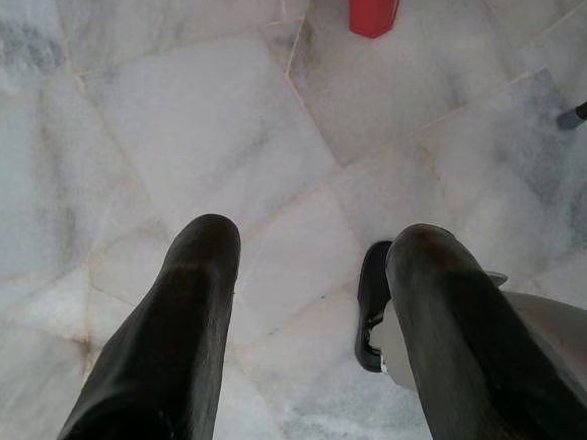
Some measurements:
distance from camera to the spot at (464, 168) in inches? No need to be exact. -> 25 inches
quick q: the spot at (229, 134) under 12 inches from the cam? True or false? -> false
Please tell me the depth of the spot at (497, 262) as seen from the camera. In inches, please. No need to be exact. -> 25 inches
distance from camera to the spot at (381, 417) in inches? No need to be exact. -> 25 inches
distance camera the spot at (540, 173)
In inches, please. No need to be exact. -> 25 inches
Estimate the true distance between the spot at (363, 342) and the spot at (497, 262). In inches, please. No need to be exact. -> 9 inches
